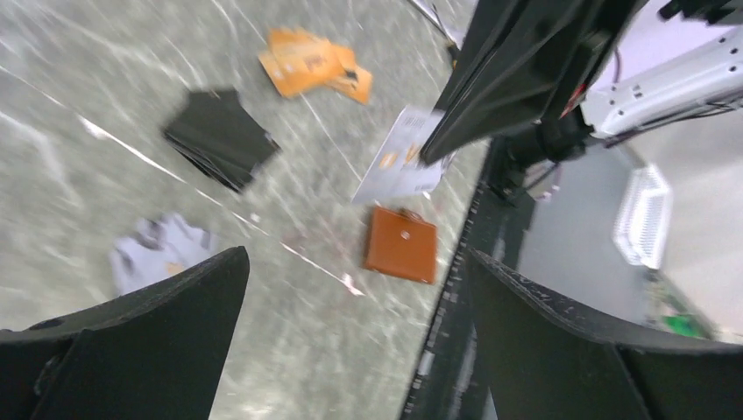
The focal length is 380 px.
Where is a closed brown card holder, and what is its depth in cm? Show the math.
Pixel: (401, 244)
Edges: (397, 276), (409, 210)
Span in the image = sqrt((409 - 397)^2 + (276 - 210)^2) = 67 px
Actual span ≈ 8.9 cm
Distance = focal length * actual span / span in the image = 380 * 8.9 / 67 = 50.5 cm
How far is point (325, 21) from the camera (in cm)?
51.5
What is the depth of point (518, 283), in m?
0.105
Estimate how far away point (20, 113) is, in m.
0.316
